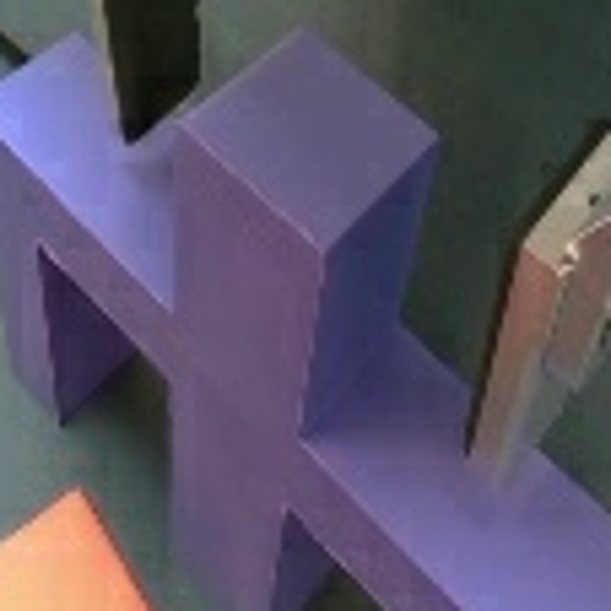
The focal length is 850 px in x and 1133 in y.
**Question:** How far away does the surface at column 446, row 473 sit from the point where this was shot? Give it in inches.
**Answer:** 5.7 inches

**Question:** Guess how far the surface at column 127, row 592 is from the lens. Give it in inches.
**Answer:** 5.0 inches

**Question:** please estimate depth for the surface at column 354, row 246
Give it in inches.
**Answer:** 5.1 inches

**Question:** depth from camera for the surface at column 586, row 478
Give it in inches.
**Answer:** 8.3 inches

